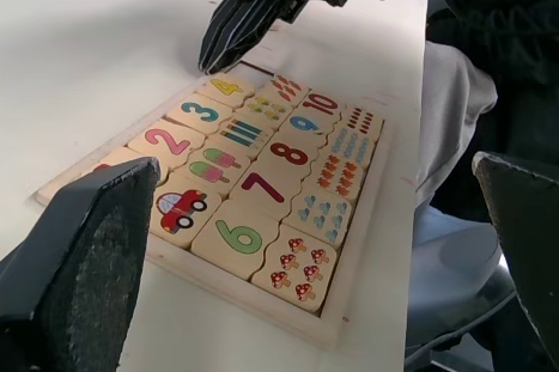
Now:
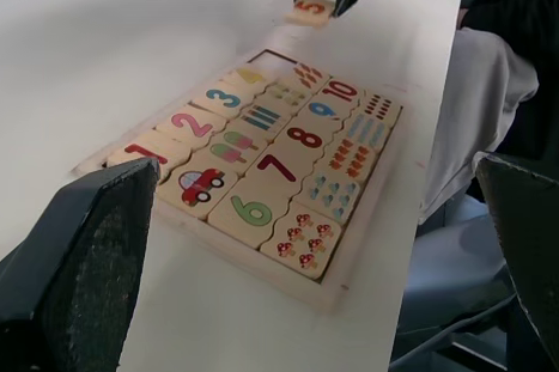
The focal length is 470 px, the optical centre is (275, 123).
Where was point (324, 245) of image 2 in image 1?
[321, 273]
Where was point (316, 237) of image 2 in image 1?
[311, 264]
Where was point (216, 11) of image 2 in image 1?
[185, 20]
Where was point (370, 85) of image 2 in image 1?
[350, 98]
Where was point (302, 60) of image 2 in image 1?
[278, 72]
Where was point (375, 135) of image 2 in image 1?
[360, 150]
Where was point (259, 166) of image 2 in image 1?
[243, 186]
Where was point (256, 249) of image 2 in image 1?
[247, 280]
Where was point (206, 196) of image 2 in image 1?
[188, 221]
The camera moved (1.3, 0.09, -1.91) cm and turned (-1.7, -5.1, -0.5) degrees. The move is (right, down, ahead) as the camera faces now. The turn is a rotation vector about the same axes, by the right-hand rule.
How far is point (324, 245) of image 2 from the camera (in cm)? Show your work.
Match in image 1: (321, 273)
Lens distortion: small
Without the rotation = (321, 273) rotated by (1.7, 5.1, 0.5) degrees = (362, 260)
Shift in x = 362 - 324 = 38 px
Pixels from centre = 362 - 275 = 87 px
Depth = (focal length * move right - pixels from centre * move ahead) / shift = (470 * 1.3 - 87 * (-1.91)) / 38 = (611 - (-166.17)) / 38 = 777.17 / 38 = 20.5 cm
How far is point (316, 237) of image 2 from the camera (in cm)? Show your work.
Match in image 1: (311, 264)
Lens distortion: small
Without the rotation = (311, 264) rotated by (1.7, 5.1, 0.5) degrees = (352, 251)
Shift in x = 352 - 316 = 36 px
Pixels from centre = 352 - 275 = 77 px
Depth = (focal length * move right - pixels from centre * move ahead) / shift = (470 * 1.3 - 77 * (-1.91)) / 36 = (611 - (-147.07)) / 36 = 758.07 / 36 = 21.1 cm
